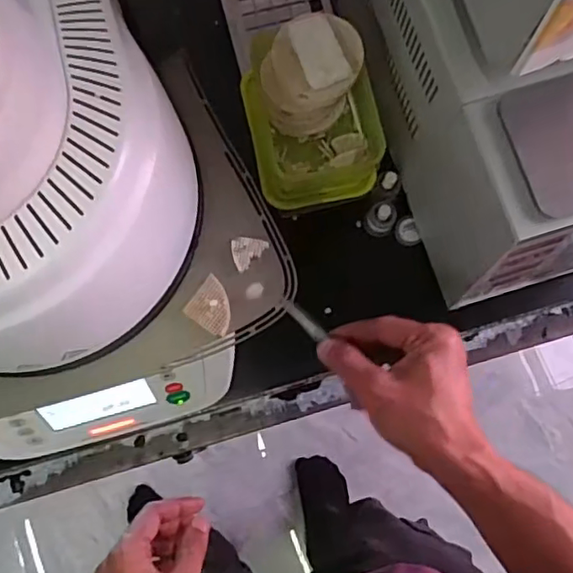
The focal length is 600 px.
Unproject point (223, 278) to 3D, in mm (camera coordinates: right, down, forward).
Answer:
(-51, -6, 479)

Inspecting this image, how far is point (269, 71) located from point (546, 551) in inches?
16.40

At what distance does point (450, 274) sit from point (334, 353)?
7.96 inches

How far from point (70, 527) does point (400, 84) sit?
1.137 metres

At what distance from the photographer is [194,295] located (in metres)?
0.472

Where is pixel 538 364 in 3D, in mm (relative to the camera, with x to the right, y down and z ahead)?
(560, 174, 1338)

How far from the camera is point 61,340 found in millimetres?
428

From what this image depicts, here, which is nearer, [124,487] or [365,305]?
[365,305]

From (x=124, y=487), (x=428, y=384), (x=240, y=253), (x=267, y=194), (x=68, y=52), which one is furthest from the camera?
(x=124, y=487)

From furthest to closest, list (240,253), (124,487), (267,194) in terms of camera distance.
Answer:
(124,487), (267,194), (240,253)

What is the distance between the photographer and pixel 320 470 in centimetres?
126.7

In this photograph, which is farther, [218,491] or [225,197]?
[218,491]

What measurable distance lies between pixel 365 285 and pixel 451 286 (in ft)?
0.282

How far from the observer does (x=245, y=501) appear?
126.0 centimetres

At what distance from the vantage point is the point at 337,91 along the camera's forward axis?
0.508 metres

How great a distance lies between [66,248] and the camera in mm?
329

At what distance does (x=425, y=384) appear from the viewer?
1.292ft

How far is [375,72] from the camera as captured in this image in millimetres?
603

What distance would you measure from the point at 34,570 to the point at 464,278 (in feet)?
3.784

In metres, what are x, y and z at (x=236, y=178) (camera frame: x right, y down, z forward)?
(-0.041, -0.089, 0.496)

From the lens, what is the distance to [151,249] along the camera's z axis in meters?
0.445

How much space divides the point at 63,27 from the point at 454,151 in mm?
299

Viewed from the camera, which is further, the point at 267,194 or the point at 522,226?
the point at 267,194
